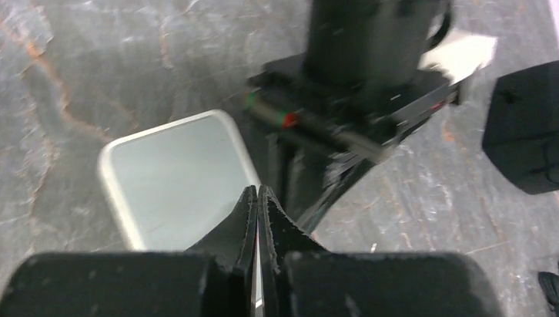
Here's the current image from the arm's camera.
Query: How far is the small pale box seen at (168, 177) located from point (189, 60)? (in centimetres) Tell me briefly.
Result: About 7.4 cm.
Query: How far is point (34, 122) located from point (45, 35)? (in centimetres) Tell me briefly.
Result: About 4.6 cm.
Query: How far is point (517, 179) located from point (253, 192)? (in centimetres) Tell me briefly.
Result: About 31.9 cm.
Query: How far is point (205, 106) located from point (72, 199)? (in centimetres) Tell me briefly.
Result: About 8.8 cm.
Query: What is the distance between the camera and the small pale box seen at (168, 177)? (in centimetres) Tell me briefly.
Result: 17.7 cm, roughly.
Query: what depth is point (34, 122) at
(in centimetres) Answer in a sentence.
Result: It's 15.5 cm away.
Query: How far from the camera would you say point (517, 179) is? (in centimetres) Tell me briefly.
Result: About 33.9 cm.
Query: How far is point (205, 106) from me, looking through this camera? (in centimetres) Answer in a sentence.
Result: Its depth is about 20.0 cm.
